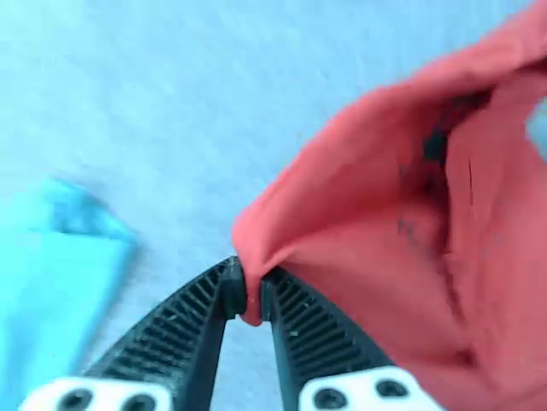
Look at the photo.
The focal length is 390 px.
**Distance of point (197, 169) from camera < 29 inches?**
Yes.

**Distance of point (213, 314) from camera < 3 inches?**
No.

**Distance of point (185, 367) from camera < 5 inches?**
Yes.

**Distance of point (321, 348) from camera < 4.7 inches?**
Yes.

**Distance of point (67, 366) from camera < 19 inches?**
Yes.

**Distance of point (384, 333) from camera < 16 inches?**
Yes.

